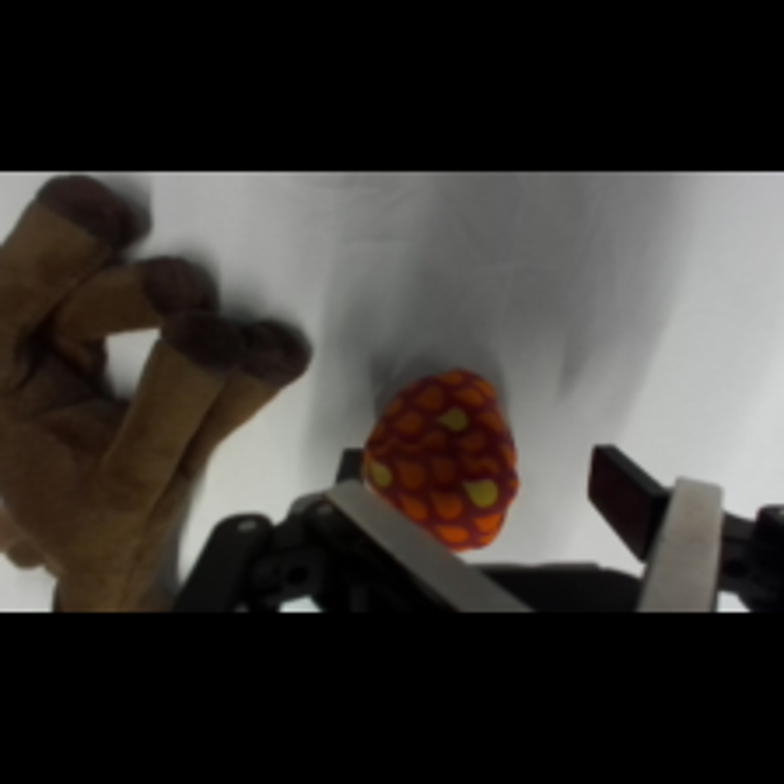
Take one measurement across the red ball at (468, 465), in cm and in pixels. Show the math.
True size ≈ 6.0 cm
Opposite edges: (391, 406), (513, 500)
Apparent size = sqrt((513 - 391)^2 + (500 - 406)^2) = 154 px
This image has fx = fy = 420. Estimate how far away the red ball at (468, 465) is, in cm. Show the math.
Depth = focal length * true size / apparent size = 420 * 6.0 / 154 = 16.4 cm
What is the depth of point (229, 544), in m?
0.093
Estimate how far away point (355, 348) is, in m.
0.191
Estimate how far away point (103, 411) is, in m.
0.171
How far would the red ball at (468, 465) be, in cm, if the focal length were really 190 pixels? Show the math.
Depth = focal length * true size / apparent size = 190 * 6.0 / 154 = 7.4 cm
